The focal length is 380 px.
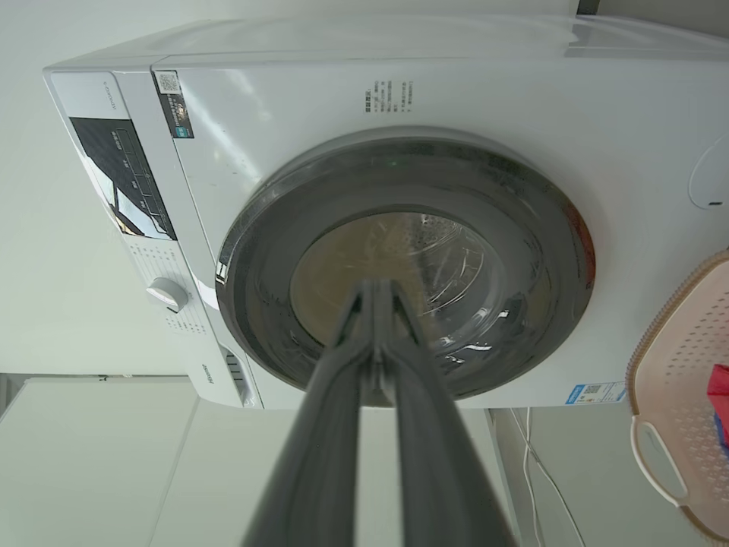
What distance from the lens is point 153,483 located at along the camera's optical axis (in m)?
1.106

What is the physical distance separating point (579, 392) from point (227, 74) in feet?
2.476

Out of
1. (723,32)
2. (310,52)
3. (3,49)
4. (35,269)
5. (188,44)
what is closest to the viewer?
(310,52)

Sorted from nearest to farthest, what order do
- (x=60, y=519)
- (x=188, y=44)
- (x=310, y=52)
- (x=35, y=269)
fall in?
1. (x=310, y=52)
2. (x=188, y=44)
3. (x=60, y=519)
4. (x=35, y=269)

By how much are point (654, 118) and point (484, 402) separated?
1.735 feet

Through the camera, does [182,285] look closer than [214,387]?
Yes

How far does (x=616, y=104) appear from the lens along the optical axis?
0.366 metres

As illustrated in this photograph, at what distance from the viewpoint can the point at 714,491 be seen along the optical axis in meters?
0.429

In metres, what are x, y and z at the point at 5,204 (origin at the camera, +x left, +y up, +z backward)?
(1.017, 0.195, -1.042)

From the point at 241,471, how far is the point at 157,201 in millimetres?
968

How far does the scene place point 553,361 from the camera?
2.068 ft

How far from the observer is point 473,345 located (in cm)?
60.1

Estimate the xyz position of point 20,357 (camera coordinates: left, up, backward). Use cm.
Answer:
(131.5, -32.1, -141.4)

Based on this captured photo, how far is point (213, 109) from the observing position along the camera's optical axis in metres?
0.371

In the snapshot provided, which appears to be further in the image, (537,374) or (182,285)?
(537,374)

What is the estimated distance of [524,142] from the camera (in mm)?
392

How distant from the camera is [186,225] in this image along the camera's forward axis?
0.466 meters

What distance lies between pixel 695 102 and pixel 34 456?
5.918 ft

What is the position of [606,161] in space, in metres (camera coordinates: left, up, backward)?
(-0.267, 0.124, -0.405)

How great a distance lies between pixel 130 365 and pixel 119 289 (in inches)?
14.92

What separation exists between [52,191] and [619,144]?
1.300m

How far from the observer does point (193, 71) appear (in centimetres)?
34.9

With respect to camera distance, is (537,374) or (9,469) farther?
(9,469)
